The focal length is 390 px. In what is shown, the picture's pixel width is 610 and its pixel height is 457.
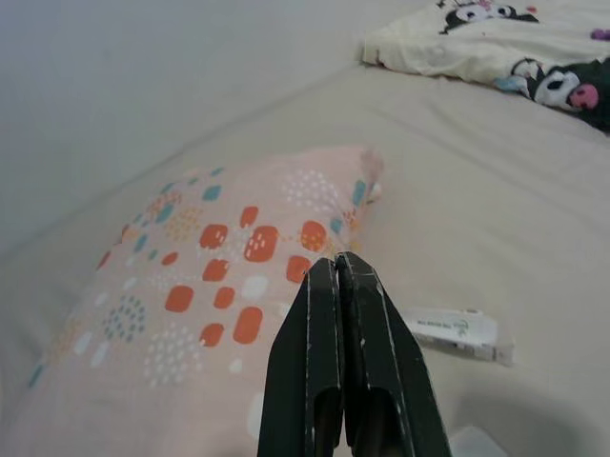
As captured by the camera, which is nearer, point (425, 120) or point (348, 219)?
point (348, 219)

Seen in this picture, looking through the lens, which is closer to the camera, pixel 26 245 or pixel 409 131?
pixel 409 131

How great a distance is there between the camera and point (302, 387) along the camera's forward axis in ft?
0.220

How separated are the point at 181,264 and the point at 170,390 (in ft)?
0.434

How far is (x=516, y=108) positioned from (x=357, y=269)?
0.730 m

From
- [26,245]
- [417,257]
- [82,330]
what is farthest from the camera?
[26,245]

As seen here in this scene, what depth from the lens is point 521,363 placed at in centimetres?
39.1

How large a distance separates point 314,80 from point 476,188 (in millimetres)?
507

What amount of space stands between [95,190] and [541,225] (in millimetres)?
799

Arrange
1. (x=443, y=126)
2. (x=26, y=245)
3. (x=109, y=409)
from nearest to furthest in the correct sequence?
(x=109, y=409) → (x=443, y=126) → (x=26, y=245)

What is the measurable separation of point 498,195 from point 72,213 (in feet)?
2.601

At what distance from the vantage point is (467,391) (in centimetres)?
38.7

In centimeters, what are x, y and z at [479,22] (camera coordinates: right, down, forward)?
(38.8, -46.5, 87.0)

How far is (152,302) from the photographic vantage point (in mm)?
395

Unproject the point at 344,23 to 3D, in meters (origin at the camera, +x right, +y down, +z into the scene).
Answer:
(0.085, -0.464, 0.874)

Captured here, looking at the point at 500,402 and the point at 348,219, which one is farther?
the point at 348,219

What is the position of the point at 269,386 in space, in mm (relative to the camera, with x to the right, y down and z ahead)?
(-7, 28, 69)

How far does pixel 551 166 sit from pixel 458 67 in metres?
0.320

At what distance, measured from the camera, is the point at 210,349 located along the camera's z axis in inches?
13.73

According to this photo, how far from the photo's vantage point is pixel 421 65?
835mm

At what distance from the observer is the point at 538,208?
52.0 cm

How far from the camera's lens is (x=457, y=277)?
46.6cm

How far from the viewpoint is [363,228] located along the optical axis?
54.7 cm
